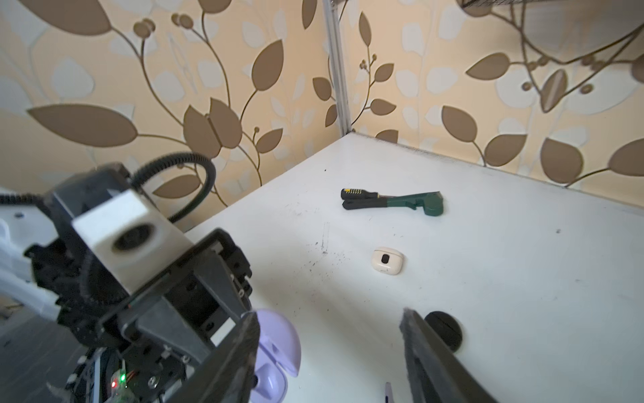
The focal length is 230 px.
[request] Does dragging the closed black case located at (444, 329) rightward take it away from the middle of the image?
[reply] yes
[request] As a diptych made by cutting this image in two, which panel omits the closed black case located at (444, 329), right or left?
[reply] left
